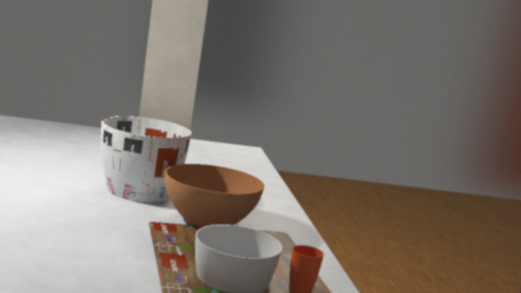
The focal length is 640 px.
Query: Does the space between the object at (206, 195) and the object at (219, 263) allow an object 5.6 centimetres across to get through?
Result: Yes.
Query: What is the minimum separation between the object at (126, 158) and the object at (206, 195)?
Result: 1.0 centimetres.
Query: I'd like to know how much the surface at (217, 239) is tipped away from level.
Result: 82 deg.
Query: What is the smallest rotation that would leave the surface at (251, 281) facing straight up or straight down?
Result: 79 deg.
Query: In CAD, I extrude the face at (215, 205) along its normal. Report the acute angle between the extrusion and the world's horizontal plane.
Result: 17 deg.
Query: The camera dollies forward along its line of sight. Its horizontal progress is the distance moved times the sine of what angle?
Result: 78 deg.
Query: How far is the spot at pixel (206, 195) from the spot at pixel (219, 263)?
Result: 26.4 centimetres.
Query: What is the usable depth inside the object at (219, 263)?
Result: 6.6 centimetres.
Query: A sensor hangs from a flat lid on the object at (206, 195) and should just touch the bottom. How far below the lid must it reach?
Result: 9.6 centimetres.
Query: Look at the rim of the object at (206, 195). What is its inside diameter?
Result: 21.7 centimetres.
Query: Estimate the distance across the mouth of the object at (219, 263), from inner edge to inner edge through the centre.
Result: 15.3 centimetres.
